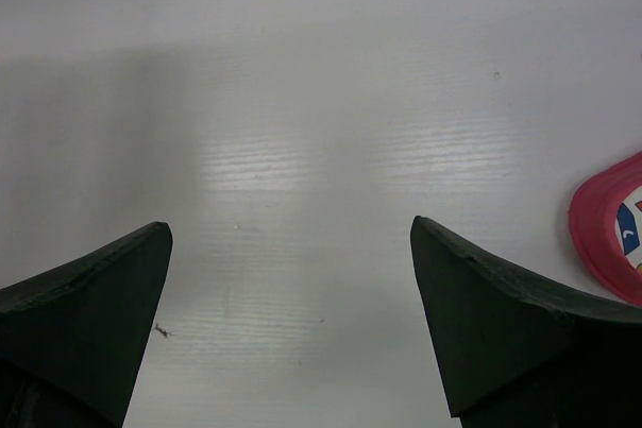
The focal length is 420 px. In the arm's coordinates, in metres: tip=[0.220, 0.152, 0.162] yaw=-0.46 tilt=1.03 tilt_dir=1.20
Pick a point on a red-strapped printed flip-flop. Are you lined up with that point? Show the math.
Red-strapped printed flip-flop: pixel (605, 210)
Going straight down, the gripper lands at: (329, 235)
Offset right in the image: about 0.158 m
Offset up in the image: about 0.010 m
Image right, in the arm's axes = (cos(yaw), sin(yaw)) = (cos(-0.46), sin(-0.46)) = (0.896, -0.444)
Image up, in the arm's axes = (-sin(yaw), cos(yaw)) = (0.444, 0.896)
Move = offset right * image right + offset up * image up = 0.158 * (0.896, -0.444) + 0.010 * (0.444, 0.896) = (0.146, -0.061) m
Target = tip + move = (0.220, 0.152) + (0.146, -0.061) = (0.366, 0.091) m
Length of the move = sqrt(0.146^2 + (-0.061)^2) = 0.158 m
Lined up (within 0.02 m)? 0.158 >= 0.02, so no
